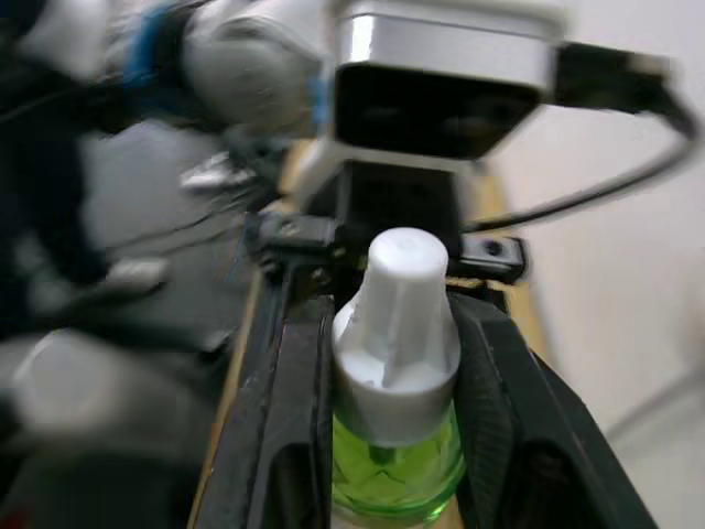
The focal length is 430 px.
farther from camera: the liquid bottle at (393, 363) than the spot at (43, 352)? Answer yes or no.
no
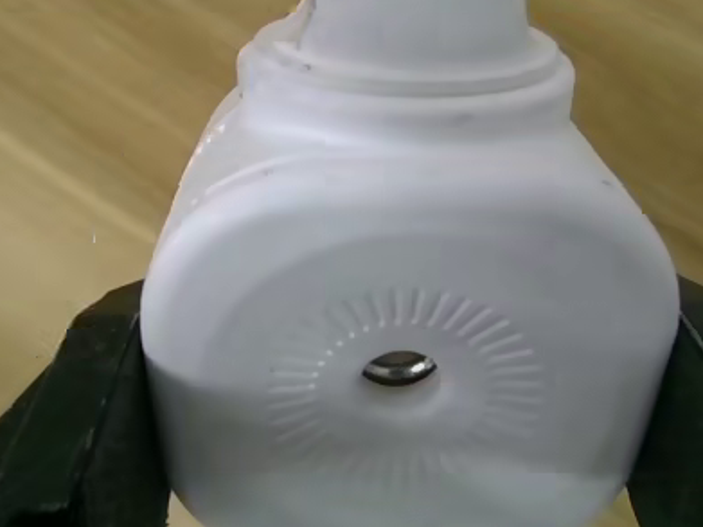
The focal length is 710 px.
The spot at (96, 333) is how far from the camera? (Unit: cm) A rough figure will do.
The distance between the lens and the spot at (96, 333) is 8 cm.
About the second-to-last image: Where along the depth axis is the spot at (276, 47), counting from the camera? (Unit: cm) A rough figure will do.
The depth of the spot at (276, 47) is 18 cm.
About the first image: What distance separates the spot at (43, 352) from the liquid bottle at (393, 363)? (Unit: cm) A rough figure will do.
The spot at (43, 352) and the liquid bottle at (393, 363) are 37 cm apart.
